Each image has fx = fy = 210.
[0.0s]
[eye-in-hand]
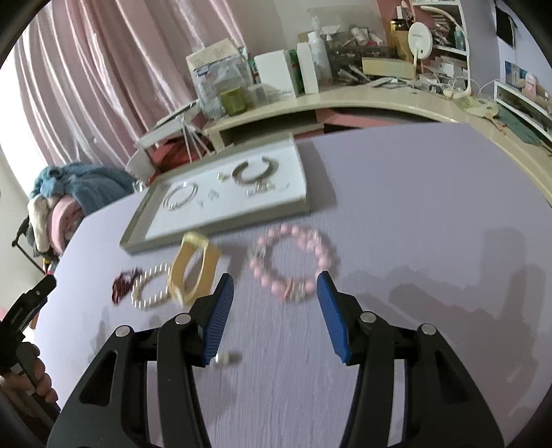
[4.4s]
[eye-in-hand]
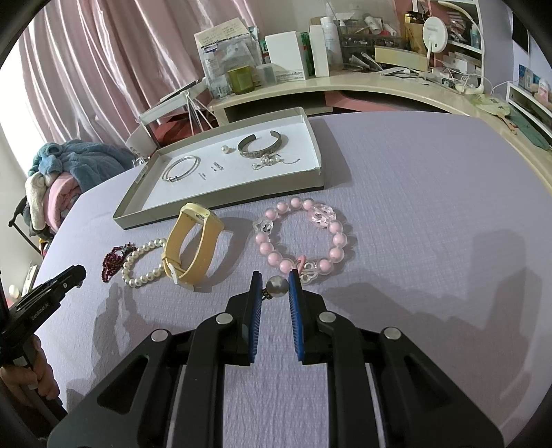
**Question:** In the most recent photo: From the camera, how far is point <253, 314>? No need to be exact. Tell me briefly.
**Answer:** Point <253, 314> lies at roughly 85 mm from the camera.

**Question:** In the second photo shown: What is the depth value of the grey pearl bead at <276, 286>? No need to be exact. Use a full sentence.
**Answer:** Measured from the camera, the grey pearl bead at <276, 286> is 119 mm away.

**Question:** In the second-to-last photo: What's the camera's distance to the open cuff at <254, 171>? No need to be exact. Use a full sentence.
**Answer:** From the lens, the open cuff at <254, 171> is about 339 mm away.

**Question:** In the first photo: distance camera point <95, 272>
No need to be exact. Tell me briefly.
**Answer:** In camera coordinates, point <95, 272> has a depth of 296 mm.

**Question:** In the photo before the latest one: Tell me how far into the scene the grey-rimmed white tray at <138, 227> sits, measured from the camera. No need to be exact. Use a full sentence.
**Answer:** The z-distance from the camera to the grey-rimmed white tray at <138, 227> is 321 mm.

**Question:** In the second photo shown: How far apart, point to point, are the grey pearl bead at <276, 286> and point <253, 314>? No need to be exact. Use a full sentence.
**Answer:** The actual distance between the grey pearl bead at <276, 286> and point <253, 314> is close to 36 mm.

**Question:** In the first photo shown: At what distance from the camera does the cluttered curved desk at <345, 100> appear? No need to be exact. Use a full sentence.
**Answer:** The cluttered curved desk at <345, 100> appears at a camera distance of 541 mm.

